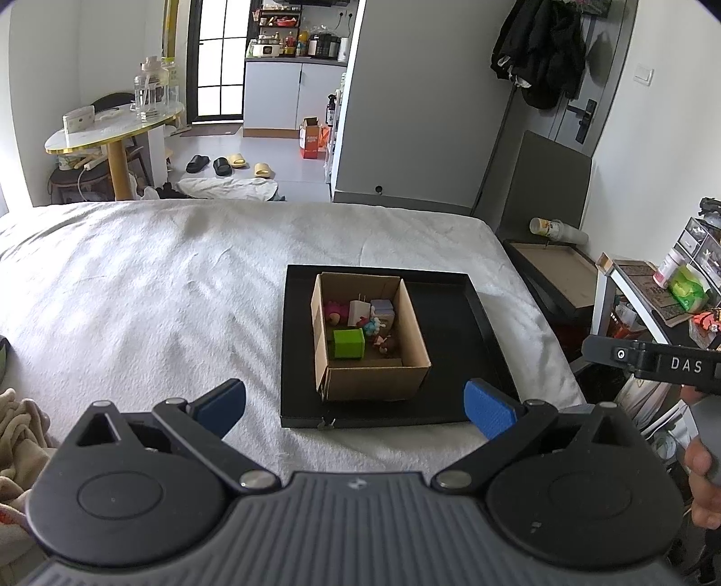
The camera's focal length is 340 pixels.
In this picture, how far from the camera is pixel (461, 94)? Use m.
Around 1.47 meters.
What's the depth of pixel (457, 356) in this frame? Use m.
Around 0.58 meters.
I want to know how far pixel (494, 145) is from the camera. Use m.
Around 1.68 meters.
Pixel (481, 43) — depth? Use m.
Around 1.26 meters.
